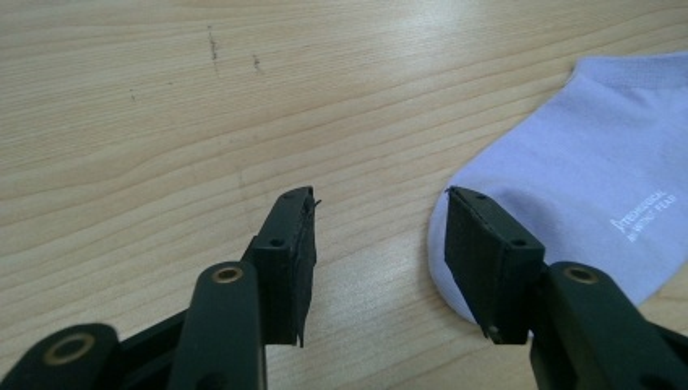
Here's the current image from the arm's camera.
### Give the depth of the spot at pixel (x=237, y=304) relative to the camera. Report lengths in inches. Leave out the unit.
2.4

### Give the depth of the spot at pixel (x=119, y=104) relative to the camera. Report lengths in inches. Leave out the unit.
6.9

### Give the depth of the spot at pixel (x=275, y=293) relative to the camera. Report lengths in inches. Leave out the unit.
2.9

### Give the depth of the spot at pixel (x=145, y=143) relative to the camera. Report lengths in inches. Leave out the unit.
6.4

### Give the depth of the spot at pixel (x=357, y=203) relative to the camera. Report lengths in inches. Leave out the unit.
5.8

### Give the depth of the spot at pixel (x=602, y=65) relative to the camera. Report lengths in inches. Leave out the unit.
7.4

